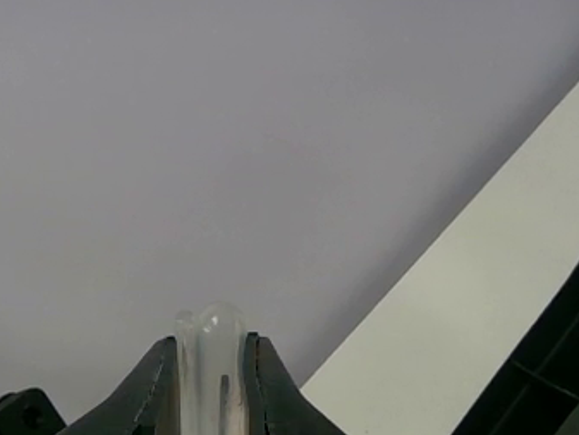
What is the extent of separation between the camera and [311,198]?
60.5 cm

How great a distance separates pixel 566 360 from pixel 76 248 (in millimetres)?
378

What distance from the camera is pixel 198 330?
14.6 centimetres

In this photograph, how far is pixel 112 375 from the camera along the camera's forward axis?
606 millimetres

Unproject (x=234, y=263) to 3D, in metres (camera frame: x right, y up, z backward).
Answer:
(-0.050, -0.042, -0.604)

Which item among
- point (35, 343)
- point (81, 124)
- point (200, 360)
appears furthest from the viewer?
point (35, 343)

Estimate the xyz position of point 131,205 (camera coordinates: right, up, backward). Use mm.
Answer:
(-131, 10, -558)

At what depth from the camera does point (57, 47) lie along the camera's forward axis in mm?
500

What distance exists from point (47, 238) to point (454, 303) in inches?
13.27

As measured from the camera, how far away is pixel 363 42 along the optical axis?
57.1 centimetres

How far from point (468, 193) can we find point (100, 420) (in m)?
0.592

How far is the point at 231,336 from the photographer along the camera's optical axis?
14.7cm

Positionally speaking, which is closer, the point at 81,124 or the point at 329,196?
the point at 81,124

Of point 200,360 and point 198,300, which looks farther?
point 198,300

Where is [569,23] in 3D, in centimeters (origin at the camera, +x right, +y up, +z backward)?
(24.3, 16.8, -62.2)

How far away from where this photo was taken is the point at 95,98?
1.709 ft

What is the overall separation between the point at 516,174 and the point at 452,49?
120mm

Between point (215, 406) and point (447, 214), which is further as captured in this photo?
point (447, 214)

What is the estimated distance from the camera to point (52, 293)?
1.845ft

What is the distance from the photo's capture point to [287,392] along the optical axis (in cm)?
10.8

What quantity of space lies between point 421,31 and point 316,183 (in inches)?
5.95

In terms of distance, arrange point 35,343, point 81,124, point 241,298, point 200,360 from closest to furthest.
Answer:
point 200,360, point 81,124, point 35,343, point 241,298

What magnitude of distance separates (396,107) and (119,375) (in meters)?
0.344
